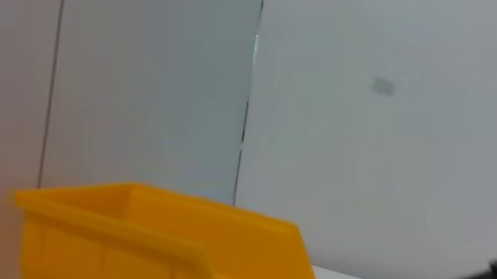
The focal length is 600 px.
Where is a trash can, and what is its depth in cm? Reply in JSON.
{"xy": [165, 269], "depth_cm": 40.8}
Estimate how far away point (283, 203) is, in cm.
89.7
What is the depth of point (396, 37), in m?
0.843
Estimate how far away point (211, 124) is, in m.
0.826
